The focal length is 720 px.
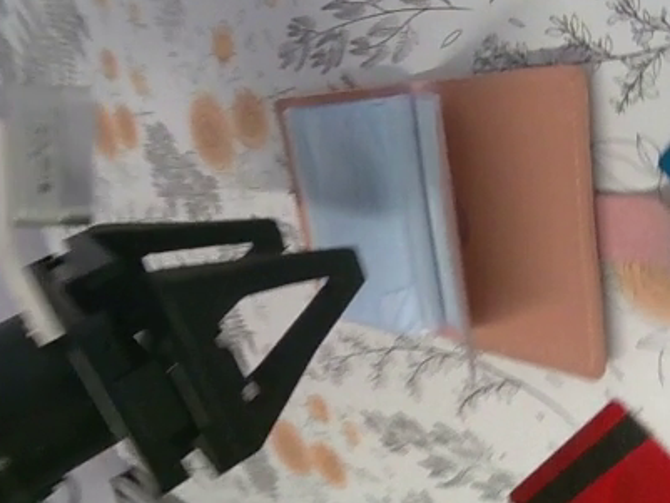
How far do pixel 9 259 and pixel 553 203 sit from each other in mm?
173

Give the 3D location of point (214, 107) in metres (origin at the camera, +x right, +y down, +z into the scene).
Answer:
(-0.063, -0.076, 0.388)

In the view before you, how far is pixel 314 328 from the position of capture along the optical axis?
0.254 meters

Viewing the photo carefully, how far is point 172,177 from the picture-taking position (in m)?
0.450

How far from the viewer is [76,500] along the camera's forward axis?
76.5cm

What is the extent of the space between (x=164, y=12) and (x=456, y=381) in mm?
249

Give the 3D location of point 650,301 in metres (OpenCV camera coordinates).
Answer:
(0.101, 0.016, 0.223)

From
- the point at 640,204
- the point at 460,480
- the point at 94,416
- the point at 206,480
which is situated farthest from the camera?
the point at 206,480

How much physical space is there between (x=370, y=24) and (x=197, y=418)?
16.1 cm

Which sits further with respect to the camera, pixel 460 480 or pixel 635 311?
pixel 460 480

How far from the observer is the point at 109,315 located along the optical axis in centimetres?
21.6

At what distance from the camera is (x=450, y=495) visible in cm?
33.4

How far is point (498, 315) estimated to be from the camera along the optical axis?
0.273 m

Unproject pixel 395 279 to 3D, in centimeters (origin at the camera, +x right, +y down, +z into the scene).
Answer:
(2.5, 1.2, 29.4)

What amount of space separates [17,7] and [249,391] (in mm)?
443

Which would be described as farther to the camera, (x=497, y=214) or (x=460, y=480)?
(x=460, y=480)

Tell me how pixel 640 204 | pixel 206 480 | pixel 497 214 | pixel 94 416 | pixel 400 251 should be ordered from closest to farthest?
pixel 640 204, pixel 94 416, pixel 497 214, pixel 400 251, pixel 206 480

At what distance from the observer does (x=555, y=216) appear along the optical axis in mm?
239

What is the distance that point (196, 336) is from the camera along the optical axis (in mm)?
220

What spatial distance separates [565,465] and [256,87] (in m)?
0.221

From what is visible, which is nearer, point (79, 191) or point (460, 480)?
point (79, 191)

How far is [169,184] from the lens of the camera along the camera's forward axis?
45.6 centimetres

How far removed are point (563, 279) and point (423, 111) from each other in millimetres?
79
